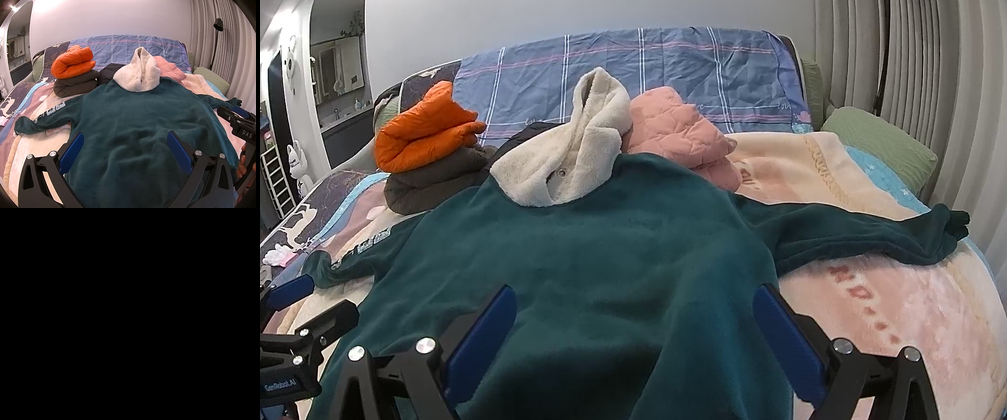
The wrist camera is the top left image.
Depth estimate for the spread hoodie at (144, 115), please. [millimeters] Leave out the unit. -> 315
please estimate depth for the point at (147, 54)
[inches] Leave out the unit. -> 21.4
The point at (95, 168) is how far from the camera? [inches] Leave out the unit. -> 6.4
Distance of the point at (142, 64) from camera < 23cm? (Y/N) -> N
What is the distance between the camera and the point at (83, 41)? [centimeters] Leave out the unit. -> 91.6
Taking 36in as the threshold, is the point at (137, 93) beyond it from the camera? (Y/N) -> N
